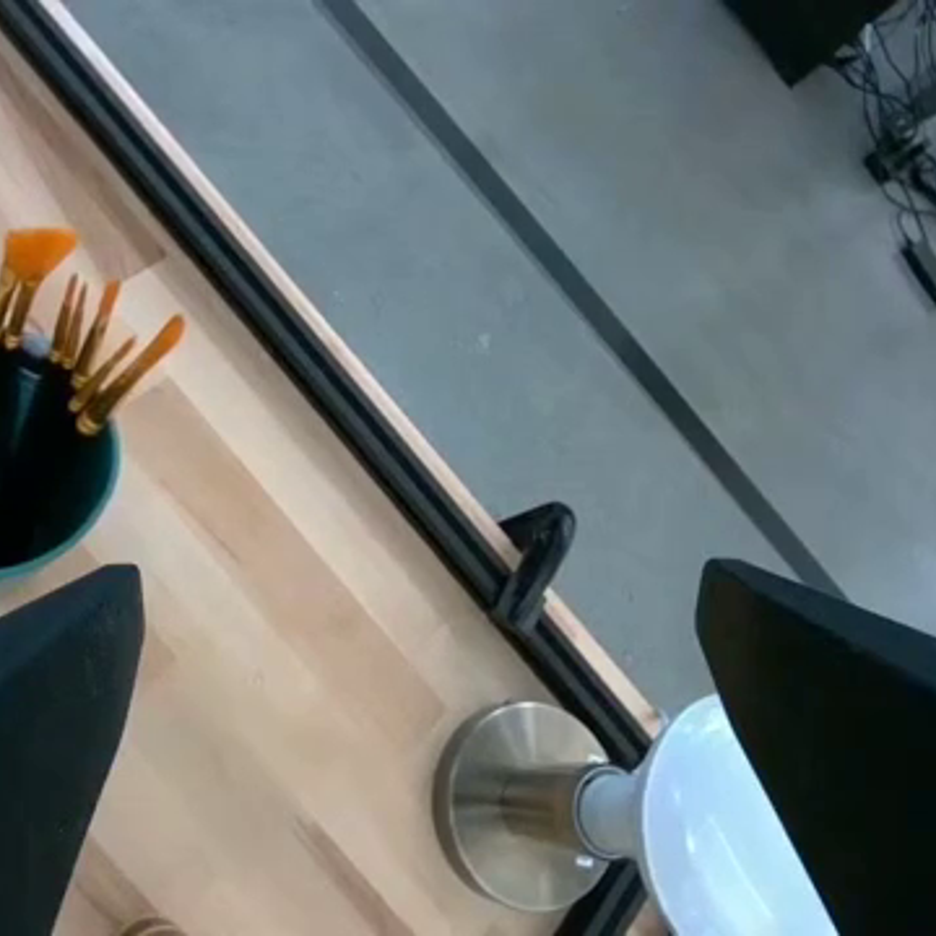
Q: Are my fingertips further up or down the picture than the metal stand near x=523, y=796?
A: The fingertips are further up in the picture.
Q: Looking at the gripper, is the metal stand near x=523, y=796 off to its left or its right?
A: I'm going with right.
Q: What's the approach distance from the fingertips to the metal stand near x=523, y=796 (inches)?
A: About 9.0 inches.
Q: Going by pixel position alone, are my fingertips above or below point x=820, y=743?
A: The fingertips appear above point x=820, y=743 in the picture.
